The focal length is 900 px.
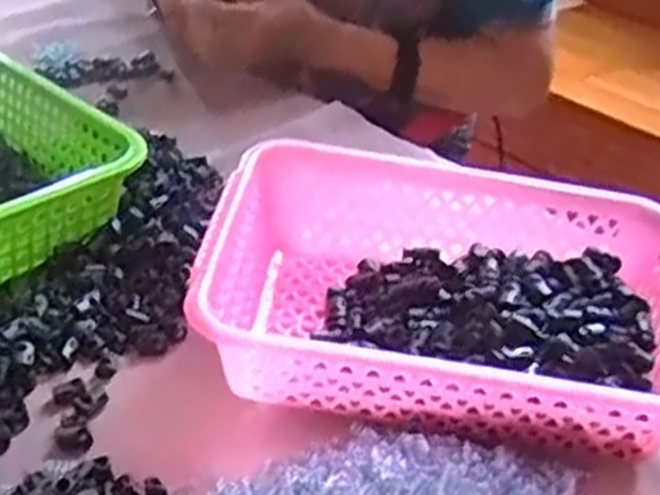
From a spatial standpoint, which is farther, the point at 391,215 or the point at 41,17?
the point at 41,17

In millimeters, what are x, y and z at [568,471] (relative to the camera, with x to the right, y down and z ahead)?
(137, 129, 516)

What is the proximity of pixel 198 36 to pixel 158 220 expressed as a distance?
32.3 centimetres

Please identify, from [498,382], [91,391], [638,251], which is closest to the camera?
[498,382]

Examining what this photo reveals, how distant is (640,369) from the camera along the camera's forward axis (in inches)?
22.27

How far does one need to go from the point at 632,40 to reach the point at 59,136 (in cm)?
133.9

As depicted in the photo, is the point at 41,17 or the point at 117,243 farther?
the point at 41,17

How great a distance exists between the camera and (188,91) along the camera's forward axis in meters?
0.974

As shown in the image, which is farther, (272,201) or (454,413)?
(272,201)

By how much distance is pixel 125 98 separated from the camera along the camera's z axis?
907 millimetres

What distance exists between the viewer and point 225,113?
3.214 feet

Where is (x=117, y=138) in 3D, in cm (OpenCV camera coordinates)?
(-16.0, -8.2, 67.7)

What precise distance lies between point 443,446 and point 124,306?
0.237 metres

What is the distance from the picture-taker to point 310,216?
2.184 feet

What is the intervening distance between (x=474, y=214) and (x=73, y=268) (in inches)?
11.37

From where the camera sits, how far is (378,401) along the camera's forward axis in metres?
0.518

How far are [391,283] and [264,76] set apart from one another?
401 millimetres

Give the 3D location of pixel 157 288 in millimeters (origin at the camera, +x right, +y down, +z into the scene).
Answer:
(-119, 29, 620)

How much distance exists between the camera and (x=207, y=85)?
0.963 m

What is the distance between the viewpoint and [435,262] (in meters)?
0.652

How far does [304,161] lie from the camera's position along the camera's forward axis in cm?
65.6

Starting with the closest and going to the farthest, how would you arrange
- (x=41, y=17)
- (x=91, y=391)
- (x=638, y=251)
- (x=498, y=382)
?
(x=498, y=382), (x=91, y=391), (x=638, y=251), (x=41, y=17)

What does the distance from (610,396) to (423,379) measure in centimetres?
9.8
